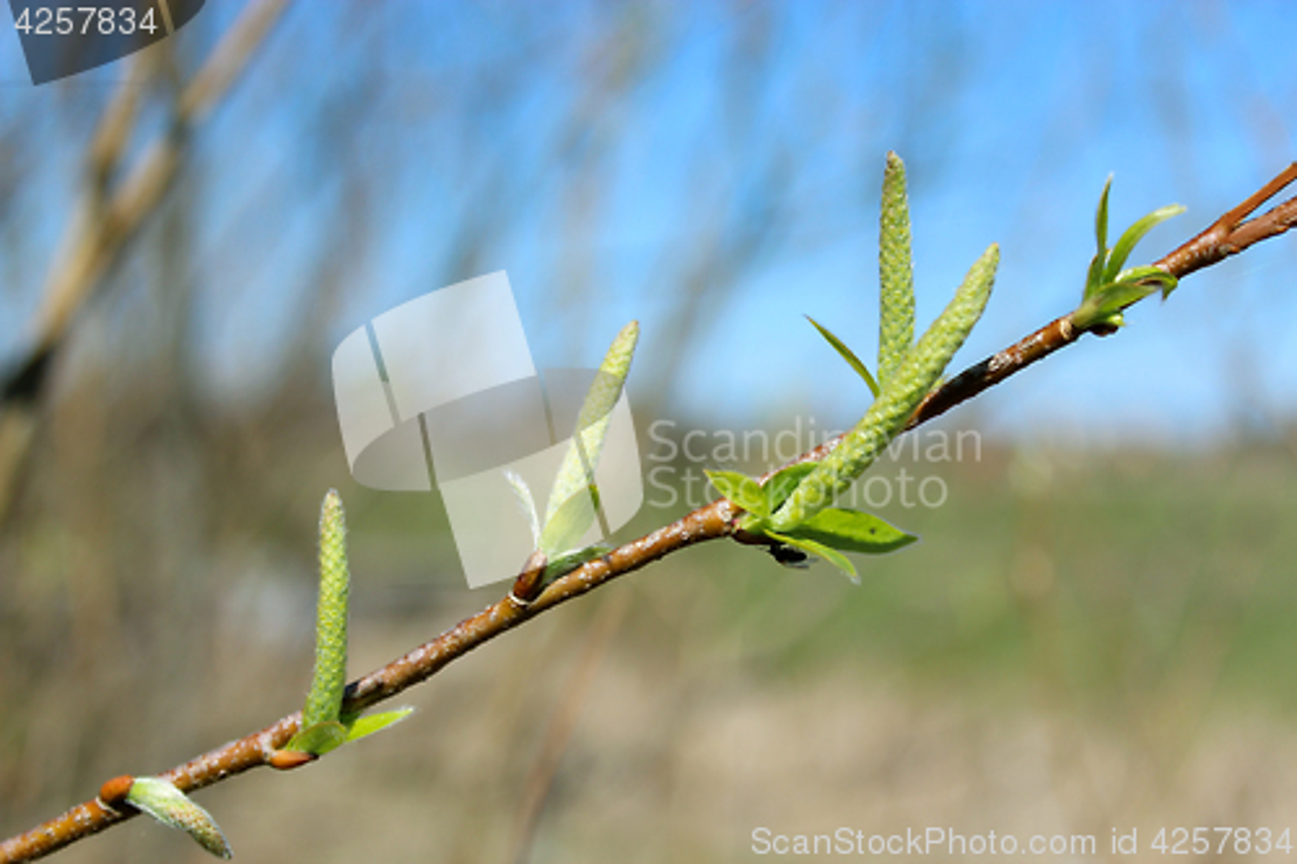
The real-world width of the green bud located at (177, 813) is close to 0.4 centimetres.
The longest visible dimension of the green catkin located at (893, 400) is 3.4 centimetres.
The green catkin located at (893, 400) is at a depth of 10.5 centimetres.
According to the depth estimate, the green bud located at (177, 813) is 11.7 centimetres from the camera.
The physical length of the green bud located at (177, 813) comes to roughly 1.3 centimetres.
